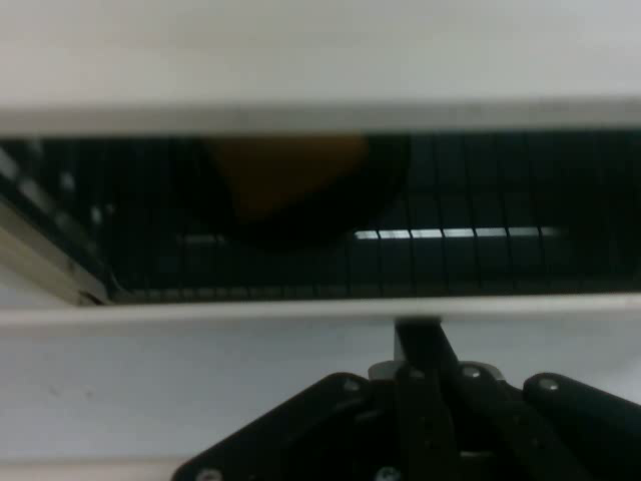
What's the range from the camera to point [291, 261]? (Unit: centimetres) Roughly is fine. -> 45 cm.
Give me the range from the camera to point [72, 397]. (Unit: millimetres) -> 445 mm.
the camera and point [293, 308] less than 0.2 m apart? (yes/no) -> No.
